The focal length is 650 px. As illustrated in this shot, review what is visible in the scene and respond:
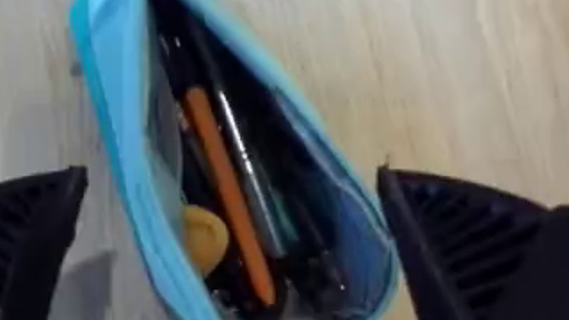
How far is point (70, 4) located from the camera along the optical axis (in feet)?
1.187

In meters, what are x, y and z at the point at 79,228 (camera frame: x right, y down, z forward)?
(-0.109, 0.036, 0.339)

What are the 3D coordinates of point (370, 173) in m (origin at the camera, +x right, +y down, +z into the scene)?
(0.050, 0.007, 0.390)

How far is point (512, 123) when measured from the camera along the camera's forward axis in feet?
1.379

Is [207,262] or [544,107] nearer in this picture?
[207,262]

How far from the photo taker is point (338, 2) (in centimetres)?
40.6

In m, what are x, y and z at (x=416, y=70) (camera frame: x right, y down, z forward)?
(0.081, -0.056, 0.411)

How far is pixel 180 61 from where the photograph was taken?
0.322m

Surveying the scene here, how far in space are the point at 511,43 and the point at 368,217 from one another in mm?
199

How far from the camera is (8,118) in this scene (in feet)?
1.118

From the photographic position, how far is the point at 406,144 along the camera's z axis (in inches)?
15.68

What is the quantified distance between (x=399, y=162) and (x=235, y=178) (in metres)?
0.114

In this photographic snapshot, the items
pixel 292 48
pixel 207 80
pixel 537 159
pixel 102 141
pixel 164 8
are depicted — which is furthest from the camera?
pixel 537 159

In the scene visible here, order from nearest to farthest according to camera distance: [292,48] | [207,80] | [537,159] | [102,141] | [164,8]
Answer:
[164,8]
[207,80]
[102,141]
[292,48]
[537,159]

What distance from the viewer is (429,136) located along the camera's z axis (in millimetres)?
404

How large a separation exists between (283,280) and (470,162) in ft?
0.475

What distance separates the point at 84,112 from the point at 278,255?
0.433ft

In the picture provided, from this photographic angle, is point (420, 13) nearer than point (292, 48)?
No

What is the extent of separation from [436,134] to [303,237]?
0.118 meters

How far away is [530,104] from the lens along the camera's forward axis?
1.401 feet

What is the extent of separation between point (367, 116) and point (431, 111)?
0.138 ft

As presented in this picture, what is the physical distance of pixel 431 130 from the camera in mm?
405

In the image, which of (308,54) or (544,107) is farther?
(544,107)
